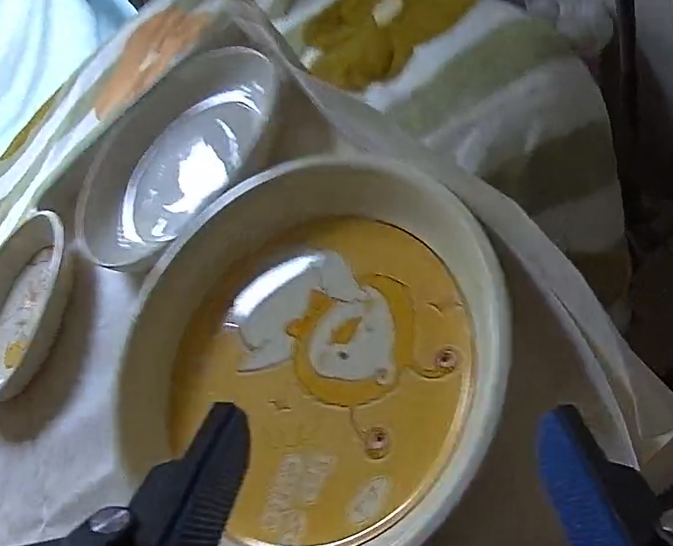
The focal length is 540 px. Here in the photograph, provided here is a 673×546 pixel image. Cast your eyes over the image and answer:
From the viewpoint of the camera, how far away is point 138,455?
243 millimetres

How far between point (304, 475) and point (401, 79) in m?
0.489

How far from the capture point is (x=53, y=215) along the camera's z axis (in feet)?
1.423

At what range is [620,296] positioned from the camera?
60.9cm

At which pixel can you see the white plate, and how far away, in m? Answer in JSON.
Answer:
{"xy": [180, 158], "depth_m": 0.400}

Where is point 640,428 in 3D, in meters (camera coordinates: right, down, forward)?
(0.099, 0.052, 0.151)

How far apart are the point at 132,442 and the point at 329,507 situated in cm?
10.7

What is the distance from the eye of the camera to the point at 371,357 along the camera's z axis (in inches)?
9.19

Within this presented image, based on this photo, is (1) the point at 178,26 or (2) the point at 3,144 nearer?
(1) the point at 178,26

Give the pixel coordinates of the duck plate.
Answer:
(28, 306)

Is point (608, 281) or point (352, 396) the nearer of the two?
point (352, 396)

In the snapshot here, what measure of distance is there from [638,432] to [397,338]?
111 mm

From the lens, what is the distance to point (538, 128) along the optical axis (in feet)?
1.653

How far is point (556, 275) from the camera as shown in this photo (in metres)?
0.181

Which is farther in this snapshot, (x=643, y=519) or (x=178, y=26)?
(x=178, y=26)

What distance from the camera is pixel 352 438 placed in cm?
22.1

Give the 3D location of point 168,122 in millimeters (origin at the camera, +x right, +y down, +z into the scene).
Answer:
(-145, -128, 429)

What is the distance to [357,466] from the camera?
0.700 feet

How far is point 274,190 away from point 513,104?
13.34 inches
